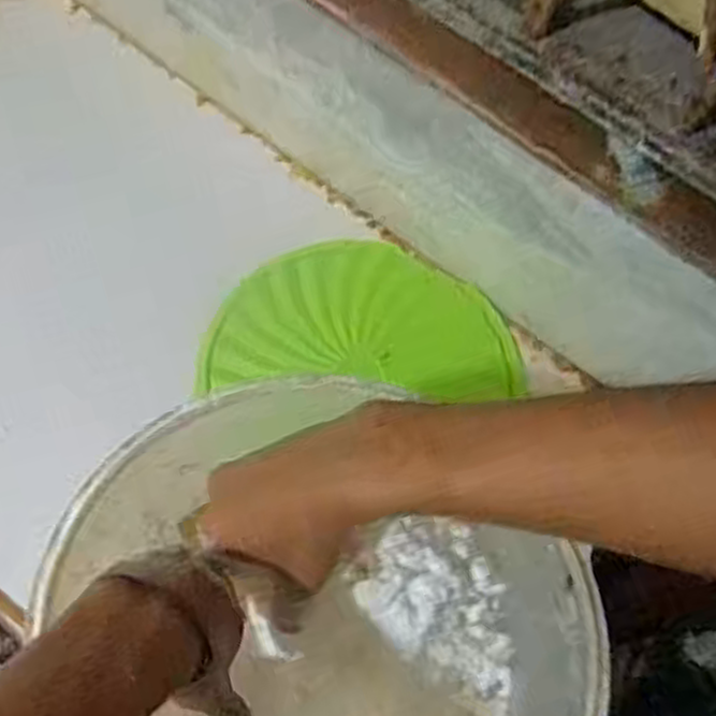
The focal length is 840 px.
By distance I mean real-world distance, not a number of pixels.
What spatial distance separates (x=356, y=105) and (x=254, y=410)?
33.3 centimetres

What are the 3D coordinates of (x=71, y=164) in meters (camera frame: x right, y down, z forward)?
(-0.312, -0.202, 0.920)

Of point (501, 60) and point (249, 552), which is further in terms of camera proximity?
point (501, 60)

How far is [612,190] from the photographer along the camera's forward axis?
57.1 cm

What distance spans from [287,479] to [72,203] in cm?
66.6

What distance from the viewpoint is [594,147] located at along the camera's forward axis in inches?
22.13

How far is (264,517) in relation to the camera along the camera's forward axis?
1.226 ft

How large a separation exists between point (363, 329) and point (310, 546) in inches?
12.66

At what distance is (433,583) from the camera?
1.327 ft

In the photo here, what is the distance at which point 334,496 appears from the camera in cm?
35.4

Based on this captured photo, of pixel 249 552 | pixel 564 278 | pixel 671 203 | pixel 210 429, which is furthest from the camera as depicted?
pixel 564 278

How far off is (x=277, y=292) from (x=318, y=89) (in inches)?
6.17

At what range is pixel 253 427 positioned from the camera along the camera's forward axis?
1.410 ft

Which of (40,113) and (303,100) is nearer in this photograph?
(303,100)

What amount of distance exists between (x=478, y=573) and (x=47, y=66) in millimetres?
727

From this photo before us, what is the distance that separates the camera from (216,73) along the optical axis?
762mm

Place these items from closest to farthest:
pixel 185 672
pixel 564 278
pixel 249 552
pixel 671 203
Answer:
1. pixel 185 672
2. pixel 249 552
3. pixel 671 203
4. pixel 564 278

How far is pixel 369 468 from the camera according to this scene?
1.128 feet

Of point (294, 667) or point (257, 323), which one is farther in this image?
point (257, 323)

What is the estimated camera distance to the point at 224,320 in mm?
682

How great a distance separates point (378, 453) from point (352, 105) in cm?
40.8

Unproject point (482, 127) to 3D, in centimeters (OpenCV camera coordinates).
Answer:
(8.0, -15.0, 61.3)

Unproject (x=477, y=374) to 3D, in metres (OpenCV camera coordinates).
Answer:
(0.091, 0.018, 0.685)
